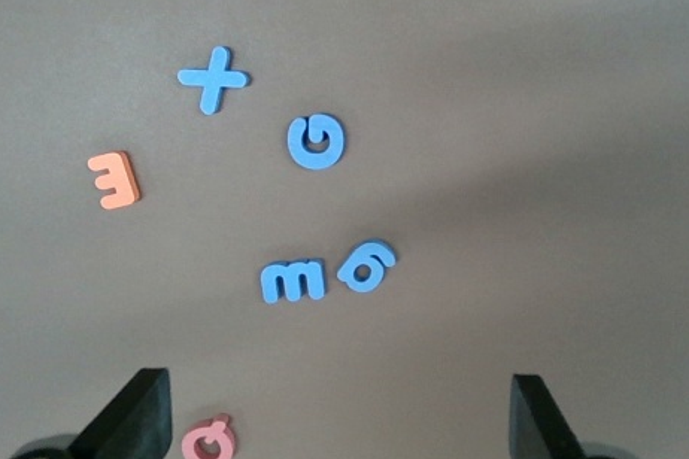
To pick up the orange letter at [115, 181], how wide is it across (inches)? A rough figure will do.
around 1 inch
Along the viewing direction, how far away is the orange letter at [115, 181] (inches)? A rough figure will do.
around 13 inches
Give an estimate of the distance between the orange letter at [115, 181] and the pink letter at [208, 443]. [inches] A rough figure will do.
around 7 inches
